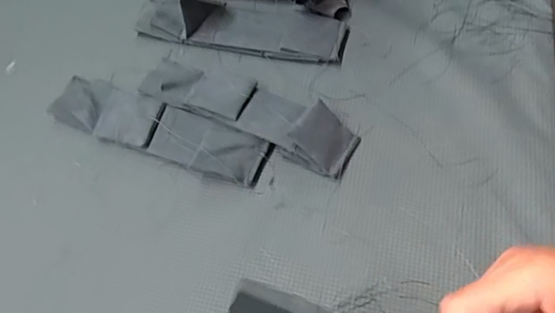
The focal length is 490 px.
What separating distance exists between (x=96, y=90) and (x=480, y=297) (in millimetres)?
358

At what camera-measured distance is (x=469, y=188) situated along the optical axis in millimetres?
379

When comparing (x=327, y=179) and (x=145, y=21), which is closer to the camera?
(x=327, y=179)

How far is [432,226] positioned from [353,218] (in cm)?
5.9

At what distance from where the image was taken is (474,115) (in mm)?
408

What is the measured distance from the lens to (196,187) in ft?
1.300

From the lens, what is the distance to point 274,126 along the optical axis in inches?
15.71

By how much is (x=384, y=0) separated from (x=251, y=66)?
0.491 ft

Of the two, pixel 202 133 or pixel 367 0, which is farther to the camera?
pixel 367 0

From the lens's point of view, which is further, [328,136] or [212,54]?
[212,54]

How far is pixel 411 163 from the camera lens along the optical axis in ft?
1.292

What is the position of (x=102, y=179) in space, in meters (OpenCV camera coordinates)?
(-0.147, 0.020, 0.409)

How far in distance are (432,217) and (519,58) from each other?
0.173 meters

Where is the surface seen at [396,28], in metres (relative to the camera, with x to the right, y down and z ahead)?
(0.113, -0.121, 0.460)

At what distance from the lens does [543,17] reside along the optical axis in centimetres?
44.4

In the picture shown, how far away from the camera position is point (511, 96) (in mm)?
413

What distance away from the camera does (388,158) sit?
397 millimetres

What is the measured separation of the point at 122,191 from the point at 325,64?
209mm

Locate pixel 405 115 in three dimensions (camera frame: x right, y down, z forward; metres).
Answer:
(0.109, -0.035, 0.413)

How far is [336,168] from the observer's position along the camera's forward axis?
388 mm

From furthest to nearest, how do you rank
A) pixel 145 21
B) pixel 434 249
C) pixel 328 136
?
pixel 145 21, pixel 328 136, pixel 434 249

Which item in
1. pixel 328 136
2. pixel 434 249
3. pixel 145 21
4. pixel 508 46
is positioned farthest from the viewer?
pixel 145 21

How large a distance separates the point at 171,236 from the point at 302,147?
124mm
